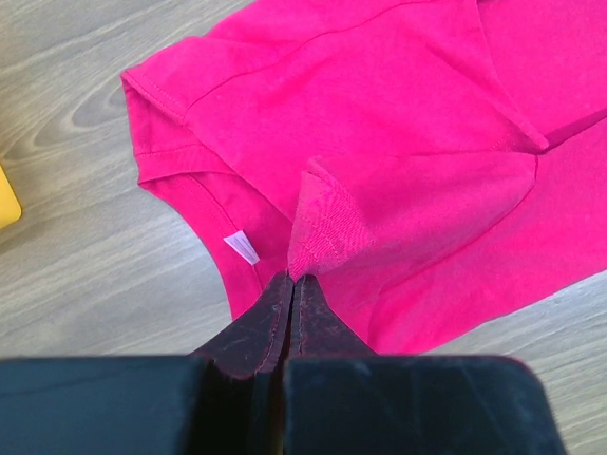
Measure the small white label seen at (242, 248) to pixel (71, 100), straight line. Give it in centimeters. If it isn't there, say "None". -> 17.5 centimeters
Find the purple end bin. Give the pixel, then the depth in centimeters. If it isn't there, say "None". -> None
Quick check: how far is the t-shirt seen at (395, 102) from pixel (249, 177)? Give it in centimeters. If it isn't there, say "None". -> 11.1 centimeters
